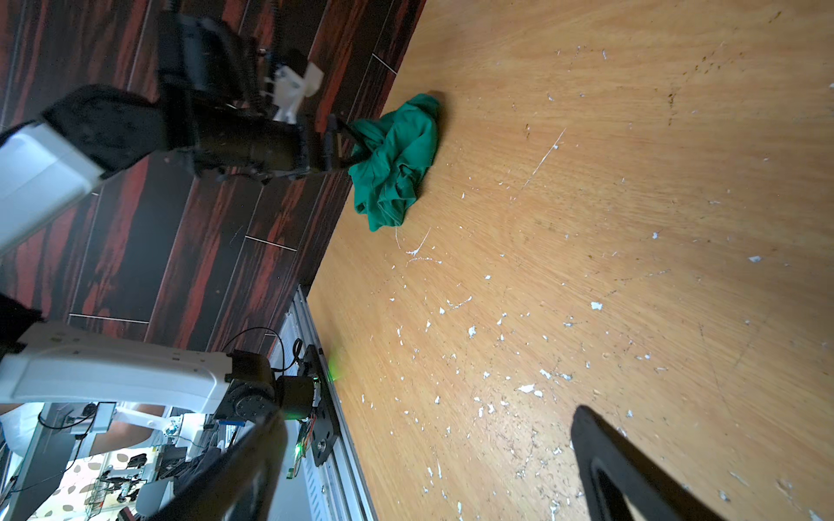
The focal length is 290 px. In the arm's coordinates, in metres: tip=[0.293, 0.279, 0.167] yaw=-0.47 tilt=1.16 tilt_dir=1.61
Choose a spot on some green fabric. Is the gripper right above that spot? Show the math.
Green fabric: pixel (398, 145)
Spot straight below the gripper: (601, 416)
Error right in the image ≈ -0.163 m
Error up in the image ≈ 0.314 m
Image right, in the arm's axes = (cos(yaw), sin(yaw)) = (cos(-0.47), sin(-0.47)) = (0.892, -0.453)
Image up, in the arm's axes = (-sin(yaw), cos(yaw)) = (0.453, 0.892)
Move = error right × image right + error up × image up = -0.163 × (0.892, -0.453) + 0.314 × (0.453, 0.892) = (-0.003, 0.354) m
Target = tip + move = (0.293, 0.279) + (-0.003, 0.354) = (0.290, 0.633) m
Distance to move = √((-0.003)² + 0.354²) = 0.354 m
Lined up (within 0.02 m)? 0.354 ≥ 0.02, so no
